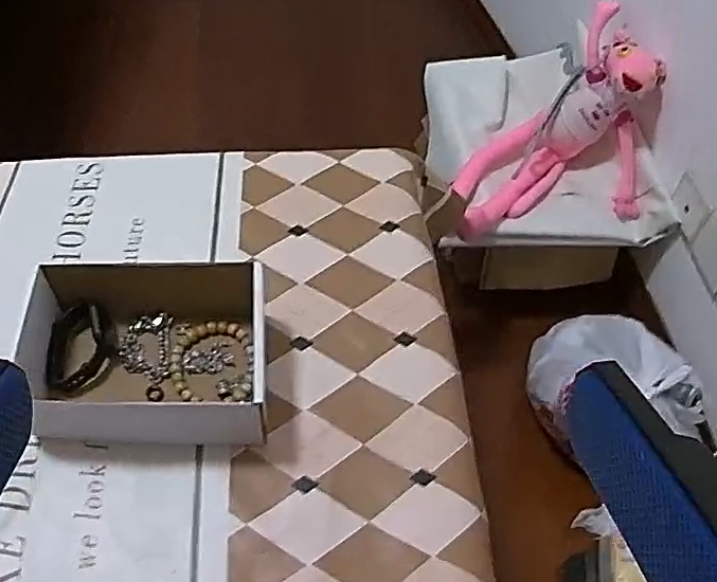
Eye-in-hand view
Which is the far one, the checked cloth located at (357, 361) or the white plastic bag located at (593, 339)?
The white plastic bag
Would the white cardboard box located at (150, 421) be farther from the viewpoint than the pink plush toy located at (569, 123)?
No
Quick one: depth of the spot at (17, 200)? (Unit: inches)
23.2 inches
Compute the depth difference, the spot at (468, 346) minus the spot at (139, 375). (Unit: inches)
21.9 inches
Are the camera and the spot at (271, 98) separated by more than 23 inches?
Yes
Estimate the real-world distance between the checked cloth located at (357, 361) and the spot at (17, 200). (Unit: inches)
14.8 inches
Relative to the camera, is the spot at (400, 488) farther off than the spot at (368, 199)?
No
